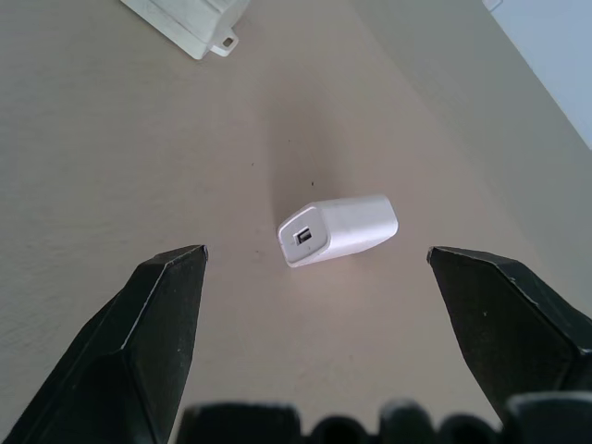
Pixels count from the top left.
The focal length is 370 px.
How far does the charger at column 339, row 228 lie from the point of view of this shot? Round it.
17 centimeters
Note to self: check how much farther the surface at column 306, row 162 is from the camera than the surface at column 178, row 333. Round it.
16 centimeters
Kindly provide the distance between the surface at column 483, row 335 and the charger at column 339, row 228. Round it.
9 centimeters
